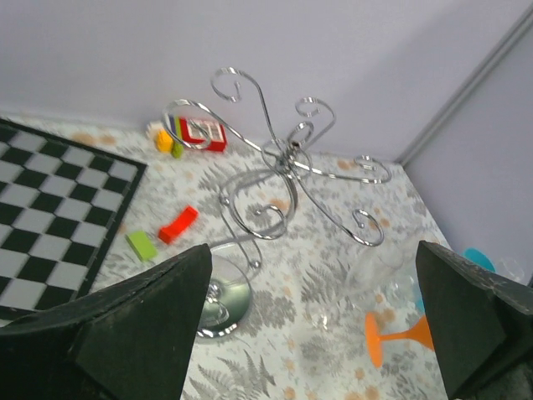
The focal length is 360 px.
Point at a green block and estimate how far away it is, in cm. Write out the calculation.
Pixel: (137, 238)
Edge pixels: (133, 232), (150, 258)
Apparent size = √((150 - 133)² + (258 - 232)²) = 31 px
Actual size ≈ 5.1 cm
Depth = focal length · actual size / apparent size = 360 · 5.1 / 31 = 59.2 cm
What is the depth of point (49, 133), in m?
0.599
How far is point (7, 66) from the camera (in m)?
0.576
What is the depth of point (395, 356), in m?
0.682
